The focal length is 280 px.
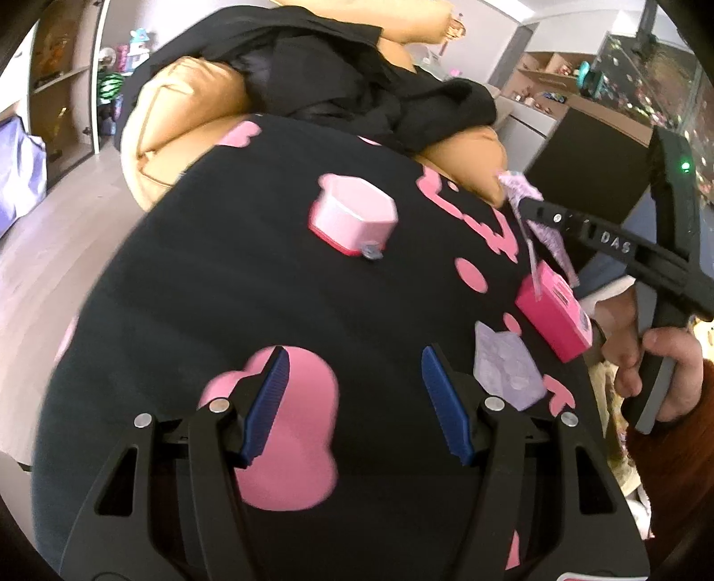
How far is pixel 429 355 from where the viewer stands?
103 millimetres

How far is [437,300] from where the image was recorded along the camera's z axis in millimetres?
222

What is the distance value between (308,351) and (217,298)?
60 mm

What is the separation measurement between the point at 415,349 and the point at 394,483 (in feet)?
0.297

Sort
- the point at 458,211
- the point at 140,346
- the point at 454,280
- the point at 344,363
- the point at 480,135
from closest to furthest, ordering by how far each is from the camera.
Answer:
the point at 140,346
the point at 344,363
the point at 454,280
the point at 458,211
the point at 480,135

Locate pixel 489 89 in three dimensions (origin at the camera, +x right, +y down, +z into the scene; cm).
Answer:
(106.4, -153.3, 154.2)

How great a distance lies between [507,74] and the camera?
7.583ft

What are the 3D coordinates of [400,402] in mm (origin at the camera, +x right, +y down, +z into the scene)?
(27, 69, 150)

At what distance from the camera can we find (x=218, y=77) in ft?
1.033

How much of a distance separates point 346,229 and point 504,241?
0.306m

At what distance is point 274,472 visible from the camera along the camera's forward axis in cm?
10.0

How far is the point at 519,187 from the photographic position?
0.187 meters

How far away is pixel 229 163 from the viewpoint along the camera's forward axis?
222mm

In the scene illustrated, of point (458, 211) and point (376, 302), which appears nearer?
point (376, 302)

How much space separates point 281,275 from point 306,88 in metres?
0.372

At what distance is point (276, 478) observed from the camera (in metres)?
0.098

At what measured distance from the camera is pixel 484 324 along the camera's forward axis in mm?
226

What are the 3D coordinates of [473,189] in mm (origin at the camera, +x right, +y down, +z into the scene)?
(230, -186, 471)

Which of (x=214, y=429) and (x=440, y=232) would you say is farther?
(x=440, y=232)

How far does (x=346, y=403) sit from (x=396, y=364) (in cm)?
4.4

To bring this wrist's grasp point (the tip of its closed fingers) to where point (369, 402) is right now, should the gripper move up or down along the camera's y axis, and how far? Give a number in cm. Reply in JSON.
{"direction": "down", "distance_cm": 3.0}

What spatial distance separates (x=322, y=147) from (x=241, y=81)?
253mm

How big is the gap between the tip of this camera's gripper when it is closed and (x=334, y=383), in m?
0.024

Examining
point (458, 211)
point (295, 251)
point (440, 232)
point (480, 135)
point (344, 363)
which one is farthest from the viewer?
point (480, 135)

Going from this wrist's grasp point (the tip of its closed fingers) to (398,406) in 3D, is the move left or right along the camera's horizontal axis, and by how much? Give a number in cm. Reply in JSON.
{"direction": "right", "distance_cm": 2.6}

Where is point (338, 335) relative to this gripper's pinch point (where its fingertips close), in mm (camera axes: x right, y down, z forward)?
(-9, -5, 32)

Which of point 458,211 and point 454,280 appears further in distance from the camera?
point 458,211
